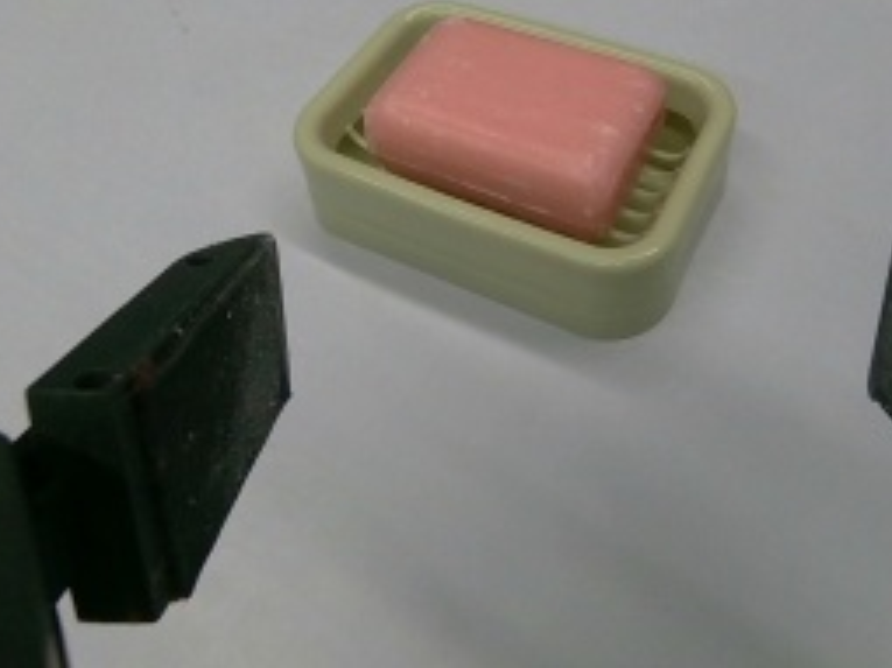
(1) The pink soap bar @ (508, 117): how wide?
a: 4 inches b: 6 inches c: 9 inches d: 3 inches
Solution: d: 3 inches
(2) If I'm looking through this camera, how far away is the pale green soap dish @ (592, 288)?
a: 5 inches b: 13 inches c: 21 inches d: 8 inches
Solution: d: 8 inches
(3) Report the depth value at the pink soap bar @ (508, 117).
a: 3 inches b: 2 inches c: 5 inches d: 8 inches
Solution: d: 8 inches
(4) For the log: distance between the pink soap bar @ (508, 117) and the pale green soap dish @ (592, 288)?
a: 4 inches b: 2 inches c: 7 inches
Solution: b: 2 inches
